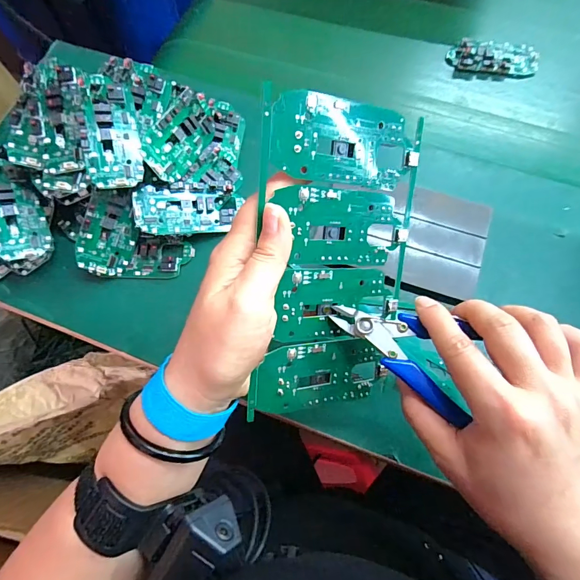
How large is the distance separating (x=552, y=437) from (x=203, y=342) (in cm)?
17.2

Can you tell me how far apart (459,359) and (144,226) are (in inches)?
10.51

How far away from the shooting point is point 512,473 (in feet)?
0.58

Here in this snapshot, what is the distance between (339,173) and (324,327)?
0.312ft

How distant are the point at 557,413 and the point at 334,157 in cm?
17.3

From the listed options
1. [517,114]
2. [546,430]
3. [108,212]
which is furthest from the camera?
[517,114]

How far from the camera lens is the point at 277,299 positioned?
21.9cm

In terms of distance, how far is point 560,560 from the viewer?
0.582ft

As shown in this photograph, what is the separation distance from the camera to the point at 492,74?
1.357 ft

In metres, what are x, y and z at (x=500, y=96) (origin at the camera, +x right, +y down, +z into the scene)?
(0.231, -0.212, 0.407)

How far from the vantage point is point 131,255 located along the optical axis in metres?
0.34

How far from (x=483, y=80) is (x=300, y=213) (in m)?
0.35

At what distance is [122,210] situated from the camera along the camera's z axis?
33.0 centimetres

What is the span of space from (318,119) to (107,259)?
23.1 cm

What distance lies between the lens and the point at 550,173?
1.200 ft

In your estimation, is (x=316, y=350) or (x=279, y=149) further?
(x=316, y=350)

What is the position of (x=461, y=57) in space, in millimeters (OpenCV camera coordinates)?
(191, -259, 412)

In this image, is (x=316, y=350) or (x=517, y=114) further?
(x=517, y=114)

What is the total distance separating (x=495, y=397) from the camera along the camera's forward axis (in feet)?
0.59

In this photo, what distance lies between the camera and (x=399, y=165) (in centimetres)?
23.2

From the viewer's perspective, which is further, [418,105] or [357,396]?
[418,105]

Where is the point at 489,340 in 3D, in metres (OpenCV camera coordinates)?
(0.107, 0.027, 0.199)

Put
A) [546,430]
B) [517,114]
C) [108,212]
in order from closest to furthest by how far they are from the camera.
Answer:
[546,430]
[108,212]
[517,114]
